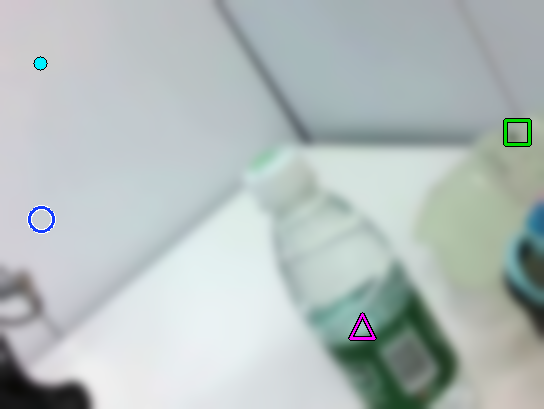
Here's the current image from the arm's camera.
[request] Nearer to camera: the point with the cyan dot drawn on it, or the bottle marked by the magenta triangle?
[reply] bottle marked by the magenta triangle
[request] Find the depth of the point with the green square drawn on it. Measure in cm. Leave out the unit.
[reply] 52.6
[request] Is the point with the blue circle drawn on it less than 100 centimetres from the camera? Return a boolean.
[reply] true
